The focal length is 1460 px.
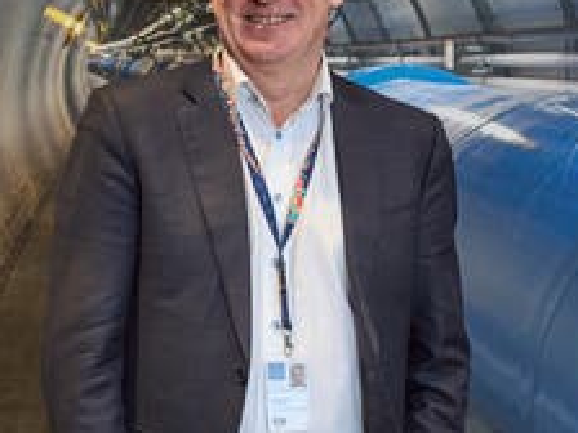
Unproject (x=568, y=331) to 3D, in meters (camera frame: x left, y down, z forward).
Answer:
(-0.53, 0.22, 2.77)

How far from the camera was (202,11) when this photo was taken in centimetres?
2481

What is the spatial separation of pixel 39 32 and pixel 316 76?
44.5 feet

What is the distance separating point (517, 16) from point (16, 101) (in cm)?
565

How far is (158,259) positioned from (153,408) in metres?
0.20

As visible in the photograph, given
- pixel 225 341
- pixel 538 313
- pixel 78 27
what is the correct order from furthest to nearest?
pixel 78 27 > pixel 538 313 > pixel 225 341

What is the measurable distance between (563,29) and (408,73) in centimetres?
734

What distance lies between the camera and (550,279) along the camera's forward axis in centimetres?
301

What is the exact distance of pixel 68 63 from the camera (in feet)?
83.6

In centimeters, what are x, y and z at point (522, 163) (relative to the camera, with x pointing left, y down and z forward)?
(-57, -13, 361)

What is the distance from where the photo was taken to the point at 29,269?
10.5 meters

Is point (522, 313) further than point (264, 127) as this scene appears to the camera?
Yes

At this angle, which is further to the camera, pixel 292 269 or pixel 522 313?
pixel 522 313

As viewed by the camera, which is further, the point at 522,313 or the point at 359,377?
the point at 522,313

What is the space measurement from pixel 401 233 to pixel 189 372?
0.36m

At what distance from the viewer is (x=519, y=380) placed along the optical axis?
3108 mm

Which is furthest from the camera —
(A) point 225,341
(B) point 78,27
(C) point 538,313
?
(B) point 78,27

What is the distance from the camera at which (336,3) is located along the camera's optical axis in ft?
6.65

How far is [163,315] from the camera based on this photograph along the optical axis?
191 cm

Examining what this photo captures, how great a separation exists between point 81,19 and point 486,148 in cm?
2140

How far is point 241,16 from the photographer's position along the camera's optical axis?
1936mm

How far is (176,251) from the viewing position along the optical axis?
75.0 inches

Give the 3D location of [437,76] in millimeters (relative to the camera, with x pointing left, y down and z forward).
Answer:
(-671, -637, 6642)
